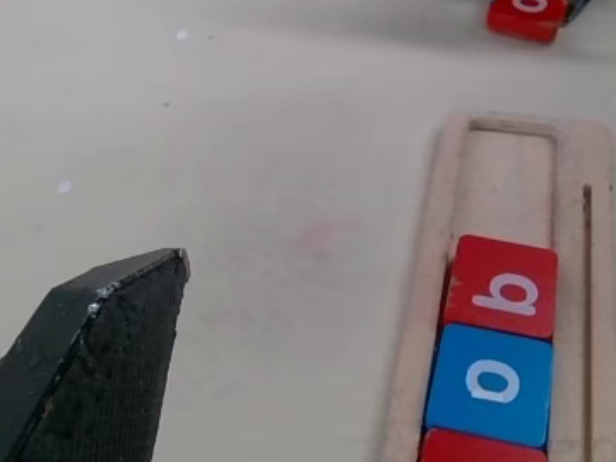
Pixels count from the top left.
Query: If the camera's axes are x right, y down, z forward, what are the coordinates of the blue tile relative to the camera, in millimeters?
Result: (37, 41, 181)
